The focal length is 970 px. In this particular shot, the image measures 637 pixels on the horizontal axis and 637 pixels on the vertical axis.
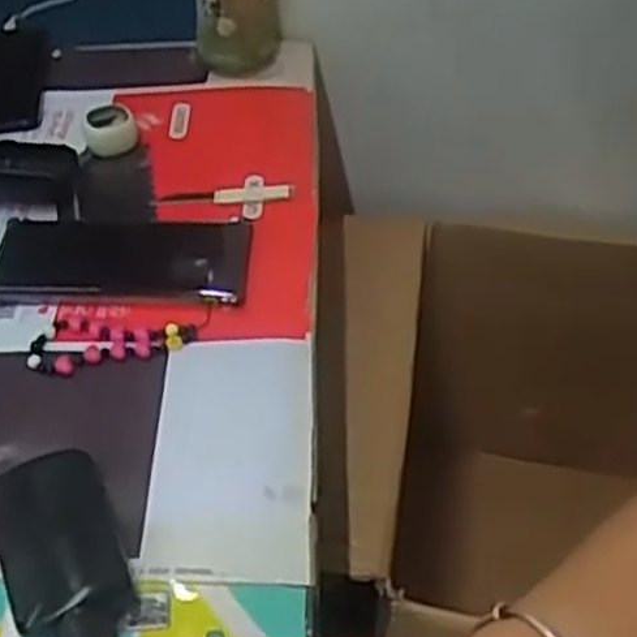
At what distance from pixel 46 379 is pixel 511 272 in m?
0.464

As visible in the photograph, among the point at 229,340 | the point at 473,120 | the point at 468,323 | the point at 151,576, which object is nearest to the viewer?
the point at 151,576

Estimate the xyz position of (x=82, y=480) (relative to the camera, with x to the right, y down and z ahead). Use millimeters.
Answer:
(-120, 83, 490)

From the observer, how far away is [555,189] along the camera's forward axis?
964mm

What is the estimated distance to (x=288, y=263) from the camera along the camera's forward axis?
2.061ft

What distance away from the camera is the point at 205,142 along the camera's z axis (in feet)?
2.370

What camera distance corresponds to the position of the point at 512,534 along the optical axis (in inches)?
41.91

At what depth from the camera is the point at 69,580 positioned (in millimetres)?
465

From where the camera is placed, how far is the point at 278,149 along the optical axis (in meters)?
0.696

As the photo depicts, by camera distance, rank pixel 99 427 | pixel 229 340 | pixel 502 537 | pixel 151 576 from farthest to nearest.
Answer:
pixel 502 537
pixel 229 340
pixel 99 427
pixel 151 576

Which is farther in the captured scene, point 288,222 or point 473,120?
point 473,120

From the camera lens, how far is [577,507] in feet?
3.450

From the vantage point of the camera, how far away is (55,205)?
2.187 ft

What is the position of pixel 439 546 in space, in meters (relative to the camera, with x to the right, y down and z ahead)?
(0.129, 0.245, 1.069)

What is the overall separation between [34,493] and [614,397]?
0.634 m

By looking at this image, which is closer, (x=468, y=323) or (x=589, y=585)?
(x=589, y=585)

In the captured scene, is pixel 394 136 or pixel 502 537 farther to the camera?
pixel 502 537

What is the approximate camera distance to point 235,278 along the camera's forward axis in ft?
1.999

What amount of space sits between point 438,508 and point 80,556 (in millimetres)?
638

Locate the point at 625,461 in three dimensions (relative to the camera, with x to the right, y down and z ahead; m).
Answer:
(0.308, 0.144, 1.015)

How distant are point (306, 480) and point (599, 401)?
0.529 meters

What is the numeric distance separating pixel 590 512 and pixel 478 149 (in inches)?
16.43

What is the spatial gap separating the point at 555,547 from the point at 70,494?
70.9 centimetres
